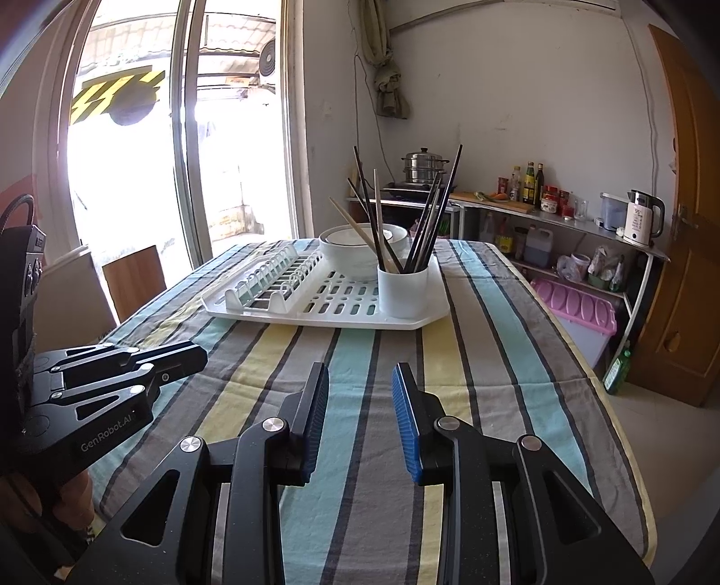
Query: Estimate the camera's range to the surface at column 275, row 411. No need to be exact. Tell me briefly.
Result: 24 centimetres, roughly.
Query: From this vantage point, how far off is the surface at column 484, row 86? No need to be exact. Tell me briefly.
Result: Close to 122 centimetres.
Query: Which has the larger depth value, the surface at column 249, row 215 or the surface at column 418, row 281? Tell me briefly.
Result: The surface at column 249, row 215, I'd say.
